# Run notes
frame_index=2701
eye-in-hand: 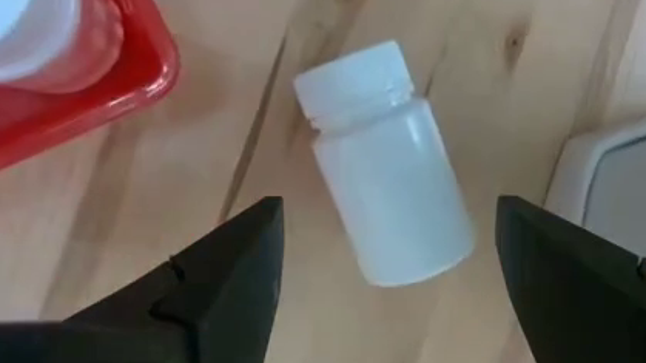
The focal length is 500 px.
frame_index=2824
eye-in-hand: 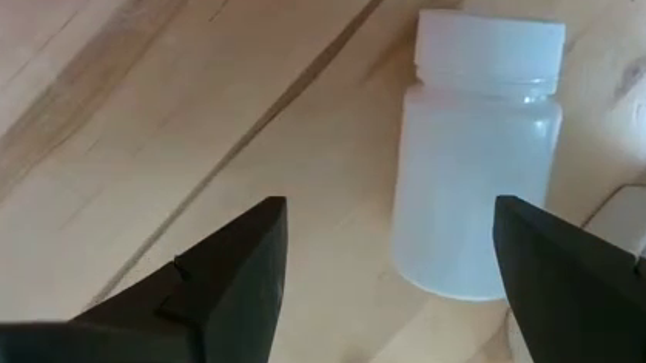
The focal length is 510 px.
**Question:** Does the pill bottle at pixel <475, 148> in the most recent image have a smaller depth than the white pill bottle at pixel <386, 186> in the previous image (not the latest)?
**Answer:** Yes

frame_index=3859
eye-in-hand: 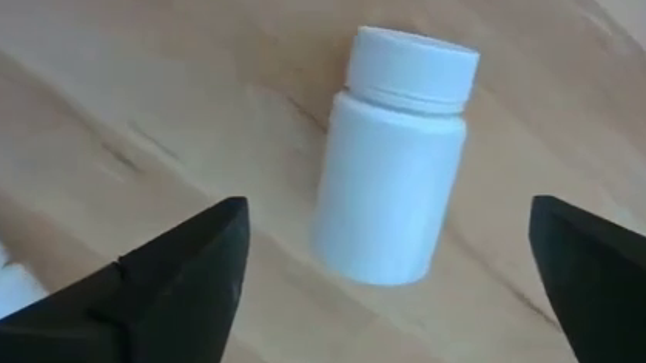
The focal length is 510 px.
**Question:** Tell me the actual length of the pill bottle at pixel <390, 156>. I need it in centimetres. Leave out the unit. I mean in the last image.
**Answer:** 7

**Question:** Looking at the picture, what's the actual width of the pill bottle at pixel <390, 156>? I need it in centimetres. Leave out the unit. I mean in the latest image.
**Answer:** 4

